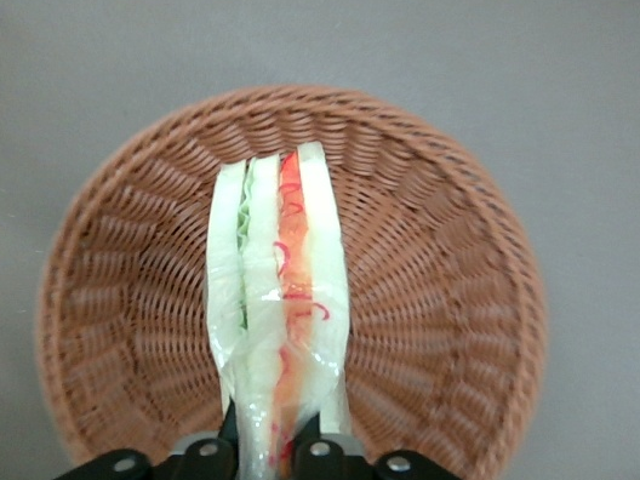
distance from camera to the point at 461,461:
0.285 m
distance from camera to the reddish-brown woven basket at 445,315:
0.310 m
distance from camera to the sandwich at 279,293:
0.148 m
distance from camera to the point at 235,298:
0.149 m
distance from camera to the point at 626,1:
0.313 m
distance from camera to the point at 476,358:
0.298 m
